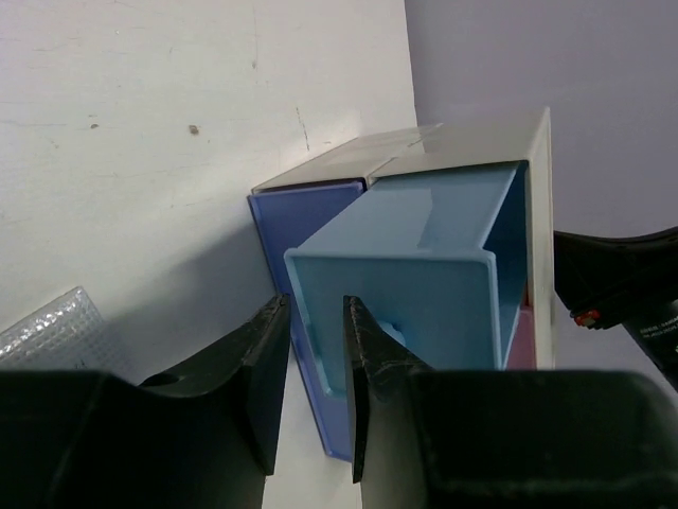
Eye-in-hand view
Which is at less depth: the point at column 222, row 20 or the point at column 539, row 383? Use a full sentence.
=> In the depth comparison of the point at column 222, row 20 and the point at column 539, row 383, the closer one is the point at column 539, row 383.
Measured from the camera, is the point at column 186, row 215 farther than the point at column 109, row 257?
=> yes
From where this photo was taken, how far away is the point at column 92, row 191 (centimeters)? Use a full sentence.
=> The distance from the camera to the point at column 92, row 191 is 17.5 cm.
Which one is more distant from the lens: the point at column 661, row 51 or the point at column 28, row 23? Use a full sentence.
=> Of the two, the point at column 661, row 51 and the point at column 28, row 23, the farther is the point at column 661, row 51.
